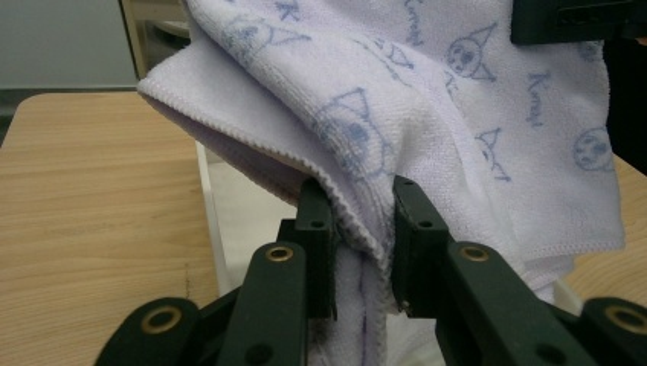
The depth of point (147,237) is 10.8 inches.
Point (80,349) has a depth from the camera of 8.3 inches.
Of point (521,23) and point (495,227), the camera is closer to point (495,227).
